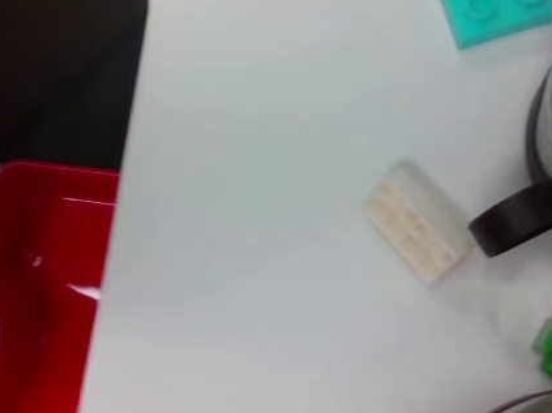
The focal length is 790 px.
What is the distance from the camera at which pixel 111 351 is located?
241mm

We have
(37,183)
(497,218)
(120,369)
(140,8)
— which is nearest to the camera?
(497,218)

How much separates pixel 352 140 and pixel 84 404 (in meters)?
0.12

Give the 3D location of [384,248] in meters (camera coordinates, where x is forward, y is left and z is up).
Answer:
(0.243, -0.033, -0.013)

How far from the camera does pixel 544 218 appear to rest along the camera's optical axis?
206 mm

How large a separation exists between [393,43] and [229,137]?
0.06 m

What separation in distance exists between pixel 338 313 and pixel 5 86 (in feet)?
2.78

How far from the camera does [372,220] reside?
24.3cm

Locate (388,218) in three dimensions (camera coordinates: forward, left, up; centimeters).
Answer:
(23.9, -3.4, -0.4)

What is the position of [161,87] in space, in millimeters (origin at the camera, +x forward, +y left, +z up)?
(261, 38, 40)

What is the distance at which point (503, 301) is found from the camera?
0.24 metres

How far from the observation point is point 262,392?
0.23 m

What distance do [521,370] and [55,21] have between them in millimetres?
831

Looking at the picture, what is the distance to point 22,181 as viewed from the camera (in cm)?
84.1

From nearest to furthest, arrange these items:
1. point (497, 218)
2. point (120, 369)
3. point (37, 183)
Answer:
point (497, 218)
point (120, 369)
point (37, 183)

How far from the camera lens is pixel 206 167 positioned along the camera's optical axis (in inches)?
9.97

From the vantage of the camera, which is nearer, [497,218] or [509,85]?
[497,218]

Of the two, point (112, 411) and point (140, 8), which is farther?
point (140, 8)

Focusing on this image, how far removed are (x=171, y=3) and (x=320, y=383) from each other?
136 mm

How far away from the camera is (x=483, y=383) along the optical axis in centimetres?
23.1

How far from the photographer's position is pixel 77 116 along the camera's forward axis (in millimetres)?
1075

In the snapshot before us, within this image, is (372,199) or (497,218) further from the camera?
(372,199)

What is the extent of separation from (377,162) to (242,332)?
0.07 meters
